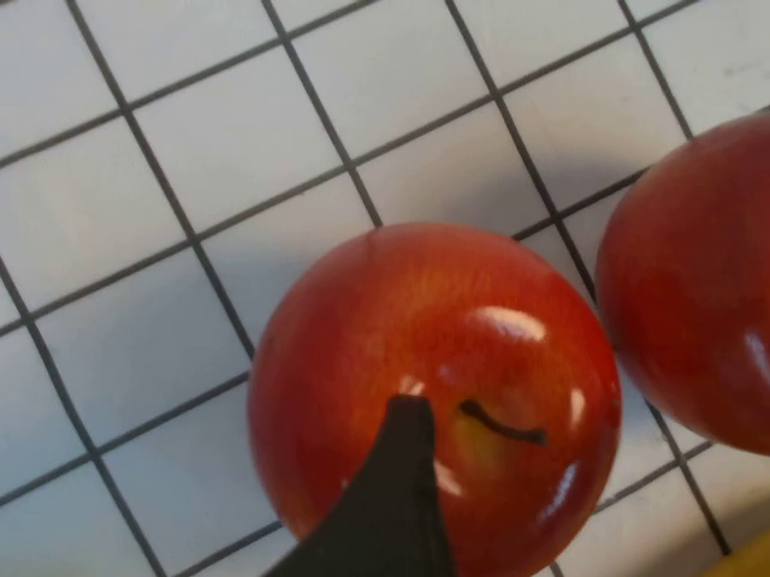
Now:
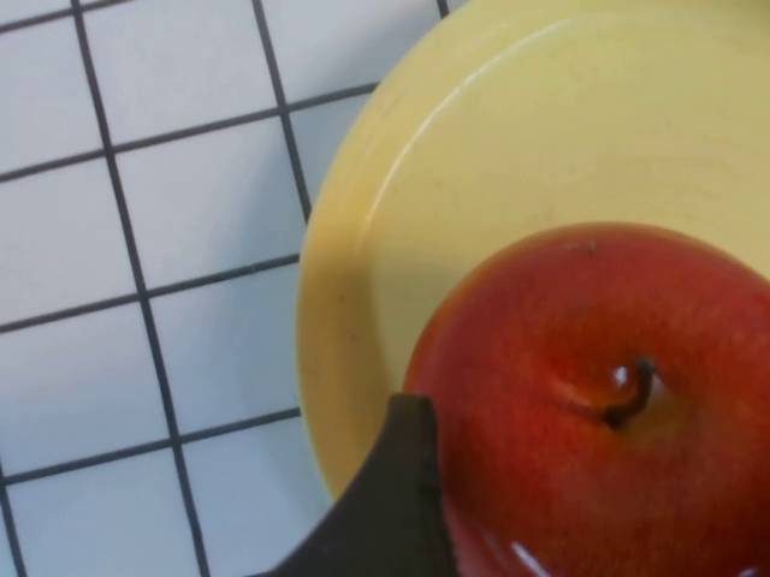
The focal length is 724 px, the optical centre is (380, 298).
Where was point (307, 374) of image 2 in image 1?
out of view
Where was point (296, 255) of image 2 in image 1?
out of view
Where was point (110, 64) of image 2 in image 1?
out of view
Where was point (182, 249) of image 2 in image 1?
out of view
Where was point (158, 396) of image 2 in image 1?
out of view
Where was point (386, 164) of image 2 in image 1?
out of view
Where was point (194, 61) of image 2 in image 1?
out of view
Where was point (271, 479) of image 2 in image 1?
out of view
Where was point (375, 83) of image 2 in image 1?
out of view
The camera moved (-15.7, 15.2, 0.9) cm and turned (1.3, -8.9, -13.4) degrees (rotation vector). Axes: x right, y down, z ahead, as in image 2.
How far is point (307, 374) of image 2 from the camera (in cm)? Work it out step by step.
Match in image 1: out of view, so can't triangulate
Depth ≈ 18.1 cm
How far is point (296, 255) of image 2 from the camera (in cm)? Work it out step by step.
Match in image 1: out of view, so can't triangulate
Depth ≈ 20.0 cm
